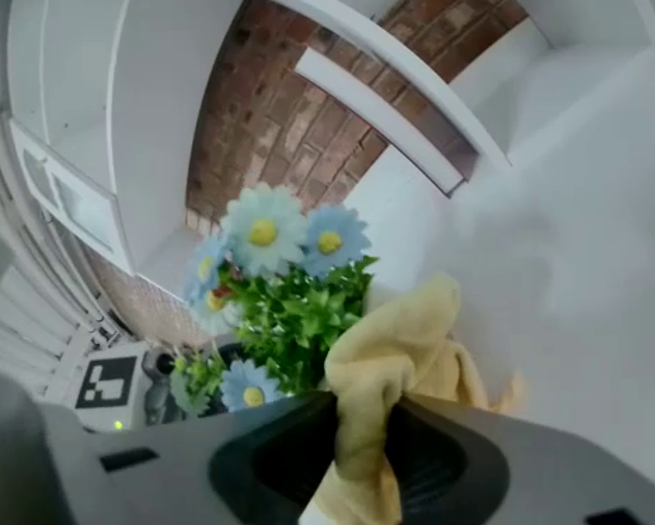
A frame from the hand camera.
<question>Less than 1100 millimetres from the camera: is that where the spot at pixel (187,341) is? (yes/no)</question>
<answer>No.</answer>
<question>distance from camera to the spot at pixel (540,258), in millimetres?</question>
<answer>~113 millimetres.</answer>
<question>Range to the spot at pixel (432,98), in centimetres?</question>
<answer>~21.1 centimetres.</answer>
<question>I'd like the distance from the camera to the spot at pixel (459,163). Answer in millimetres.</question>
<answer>~278 millimetres.</answer>
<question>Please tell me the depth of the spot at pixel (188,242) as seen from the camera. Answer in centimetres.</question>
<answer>~69.3 centimetres.</answer>
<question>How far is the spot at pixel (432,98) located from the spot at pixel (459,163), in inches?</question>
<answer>~4.4 inches.</answer>
